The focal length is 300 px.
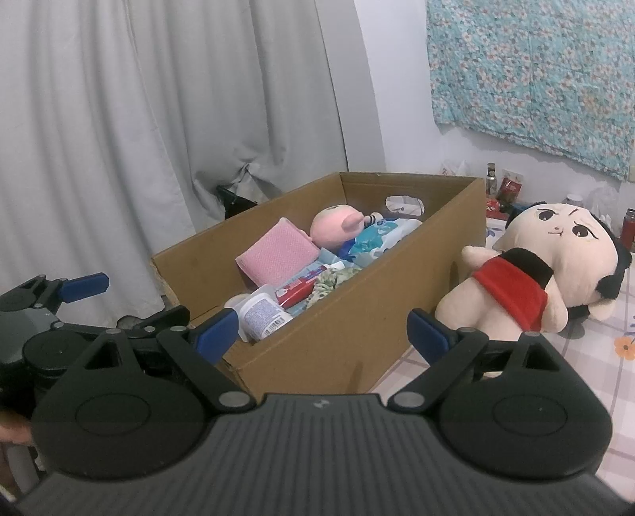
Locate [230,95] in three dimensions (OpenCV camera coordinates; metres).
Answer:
(-0.393, -0.657, 1.124)

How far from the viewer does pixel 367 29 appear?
3.661 ft

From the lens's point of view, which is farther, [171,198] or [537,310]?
[171,198]

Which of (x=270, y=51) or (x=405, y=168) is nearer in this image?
(x=270, y=51)

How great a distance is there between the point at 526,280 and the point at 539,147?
1.469 meters

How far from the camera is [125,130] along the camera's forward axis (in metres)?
0.731

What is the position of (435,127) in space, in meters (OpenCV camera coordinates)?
(0.672, -0.700, 1.548)

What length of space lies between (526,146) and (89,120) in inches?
74.96

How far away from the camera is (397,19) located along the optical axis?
1182 mm

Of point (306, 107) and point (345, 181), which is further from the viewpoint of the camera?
point (306, 107)

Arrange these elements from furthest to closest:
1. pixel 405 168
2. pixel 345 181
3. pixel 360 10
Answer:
pixel 405 168 → pixel 360 10 → pixel 345 181

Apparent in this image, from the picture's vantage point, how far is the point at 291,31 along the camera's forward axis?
114.6 centimetres

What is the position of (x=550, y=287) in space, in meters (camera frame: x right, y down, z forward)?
(0.181, 0.032, 0.180)

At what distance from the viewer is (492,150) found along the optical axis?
54.66 inches

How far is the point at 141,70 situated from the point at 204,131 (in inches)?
15.29

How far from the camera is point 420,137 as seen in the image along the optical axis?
1493 mm

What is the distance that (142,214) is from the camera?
2.737 feet

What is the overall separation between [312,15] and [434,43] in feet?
2.339

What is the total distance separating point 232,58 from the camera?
106.8 centimetres

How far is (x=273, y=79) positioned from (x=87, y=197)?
923 mm

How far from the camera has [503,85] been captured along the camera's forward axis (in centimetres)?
115.8

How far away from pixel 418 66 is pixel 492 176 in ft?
2.416

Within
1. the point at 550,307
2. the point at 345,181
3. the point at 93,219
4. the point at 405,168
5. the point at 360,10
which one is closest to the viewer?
the point at 550,307
